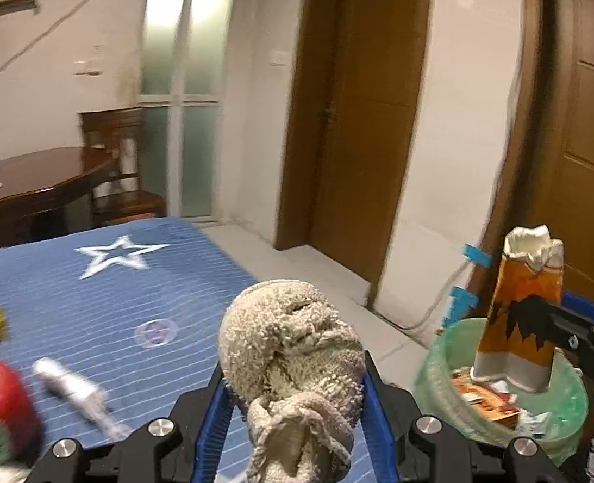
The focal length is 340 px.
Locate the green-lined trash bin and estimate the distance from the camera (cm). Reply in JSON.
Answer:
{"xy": [560, 414], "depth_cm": 30.2}

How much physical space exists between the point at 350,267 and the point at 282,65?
4.486 feet

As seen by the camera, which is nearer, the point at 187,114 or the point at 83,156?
the point at 83,156

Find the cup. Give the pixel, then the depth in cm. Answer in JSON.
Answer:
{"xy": [526, 285], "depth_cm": 13.1}

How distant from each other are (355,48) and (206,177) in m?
1.410

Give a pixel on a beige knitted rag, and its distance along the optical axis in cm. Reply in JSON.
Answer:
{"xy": [293, 376], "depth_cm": 9.0}

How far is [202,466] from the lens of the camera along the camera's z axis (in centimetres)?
6.0

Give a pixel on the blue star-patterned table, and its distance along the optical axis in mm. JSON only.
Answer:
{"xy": [103, 294], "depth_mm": 355}

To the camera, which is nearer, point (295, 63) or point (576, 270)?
point (576, 270)

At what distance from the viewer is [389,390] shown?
0.087 meters

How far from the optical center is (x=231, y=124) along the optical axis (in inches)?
91.97

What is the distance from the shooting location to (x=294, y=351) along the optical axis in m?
0.090

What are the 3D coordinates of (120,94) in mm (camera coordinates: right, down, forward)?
(-1079, -946, 1735)

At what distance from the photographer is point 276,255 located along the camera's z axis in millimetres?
2196

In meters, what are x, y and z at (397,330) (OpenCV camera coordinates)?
(0.500, 0.434, 1.562)

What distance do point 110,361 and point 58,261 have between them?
257 millimetres

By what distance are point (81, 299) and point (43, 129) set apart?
6.020ft

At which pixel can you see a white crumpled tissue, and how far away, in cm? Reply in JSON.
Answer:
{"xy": [76, 397], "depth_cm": 19.4}

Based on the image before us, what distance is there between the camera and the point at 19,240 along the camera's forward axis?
0.783 metres

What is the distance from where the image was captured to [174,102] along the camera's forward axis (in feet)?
6.779

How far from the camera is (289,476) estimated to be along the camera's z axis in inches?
2.84
